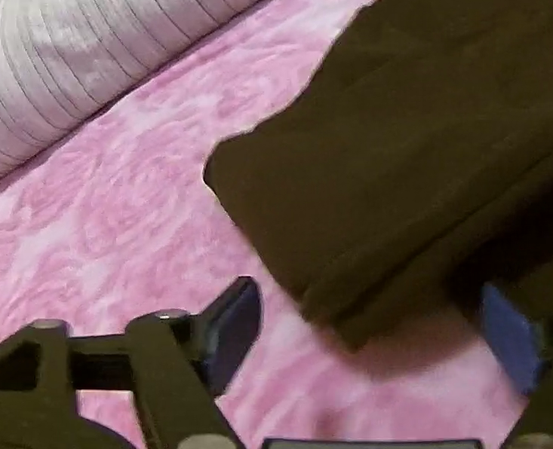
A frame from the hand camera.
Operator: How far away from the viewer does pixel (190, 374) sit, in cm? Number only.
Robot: 8.8
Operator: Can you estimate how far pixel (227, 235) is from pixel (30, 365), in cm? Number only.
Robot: 17.7
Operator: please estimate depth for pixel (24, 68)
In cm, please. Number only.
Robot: 44.8
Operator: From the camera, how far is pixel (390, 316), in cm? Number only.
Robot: 15.8
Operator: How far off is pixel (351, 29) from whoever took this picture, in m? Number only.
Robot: 0.308
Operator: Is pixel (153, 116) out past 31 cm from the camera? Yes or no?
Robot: yes
